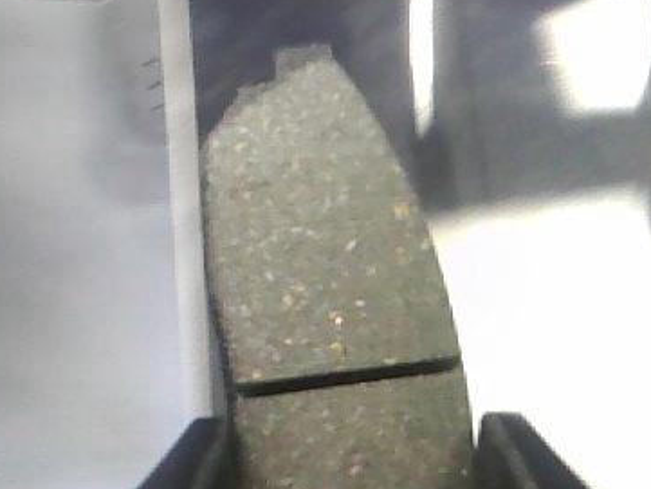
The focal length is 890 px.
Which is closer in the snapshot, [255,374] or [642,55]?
[255,374]

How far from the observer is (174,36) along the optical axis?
30.5cm

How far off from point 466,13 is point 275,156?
0.664ft

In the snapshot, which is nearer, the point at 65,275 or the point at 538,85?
the point at 538,85

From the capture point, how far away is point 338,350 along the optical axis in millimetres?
122

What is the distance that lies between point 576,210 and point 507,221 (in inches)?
0.95

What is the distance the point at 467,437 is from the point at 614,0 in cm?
24.2

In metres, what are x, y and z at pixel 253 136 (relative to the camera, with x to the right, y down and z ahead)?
(-0.011, -0.016, 0.130)

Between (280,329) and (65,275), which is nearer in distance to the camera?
(280,329)

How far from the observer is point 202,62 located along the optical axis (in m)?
0.301

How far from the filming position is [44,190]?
43.28 inches

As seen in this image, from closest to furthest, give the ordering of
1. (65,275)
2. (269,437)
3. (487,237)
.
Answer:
(269,437)
(487,237)
(65,275)

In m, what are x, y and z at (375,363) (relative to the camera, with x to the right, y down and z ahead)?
(0.007, 0.016, 0.121)

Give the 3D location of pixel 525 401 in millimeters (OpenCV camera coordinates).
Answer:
(60, 47, 261)

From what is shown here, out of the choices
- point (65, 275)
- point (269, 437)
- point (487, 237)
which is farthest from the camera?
point (65, 275)

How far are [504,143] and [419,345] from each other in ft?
0.598

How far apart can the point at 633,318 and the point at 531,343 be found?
39 mm

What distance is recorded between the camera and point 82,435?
39.80 inches

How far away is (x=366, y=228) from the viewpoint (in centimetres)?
12.6

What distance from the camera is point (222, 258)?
0.415ft

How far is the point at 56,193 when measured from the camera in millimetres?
1102

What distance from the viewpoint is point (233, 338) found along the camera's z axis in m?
0.123
